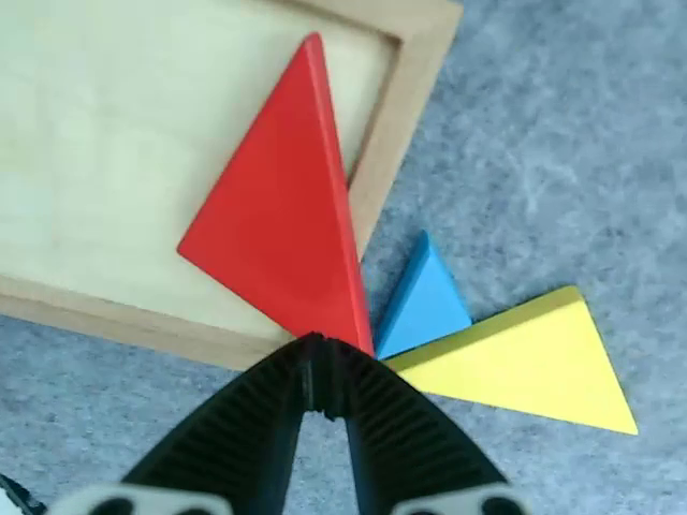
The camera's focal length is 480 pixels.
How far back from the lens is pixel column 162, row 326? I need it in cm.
15.1cm
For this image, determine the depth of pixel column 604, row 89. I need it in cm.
11.6cm
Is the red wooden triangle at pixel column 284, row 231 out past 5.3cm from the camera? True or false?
true
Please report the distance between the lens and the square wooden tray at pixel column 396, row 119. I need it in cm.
11.1cm
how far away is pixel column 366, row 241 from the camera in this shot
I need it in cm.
13.0cm
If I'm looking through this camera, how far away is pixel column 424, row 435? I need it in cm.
8.9cm
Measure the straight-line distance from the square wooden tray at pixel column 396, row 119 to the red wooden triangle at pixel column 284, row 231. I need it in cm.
3.9cm
